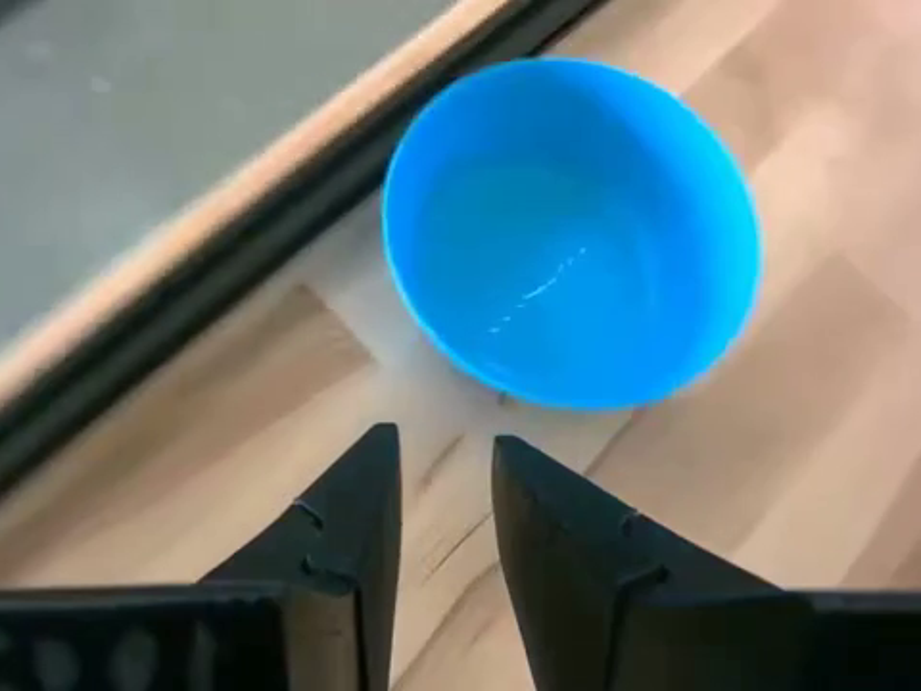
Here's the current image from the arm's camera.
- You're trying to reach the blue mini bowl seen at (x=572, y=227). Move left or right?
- right
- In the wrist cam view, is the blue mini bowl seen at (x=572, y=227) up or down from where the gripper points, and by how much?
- up: 1.9 centimetres
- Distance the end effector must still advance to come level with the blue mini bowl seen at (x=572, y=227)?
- around 13.9 centimetres
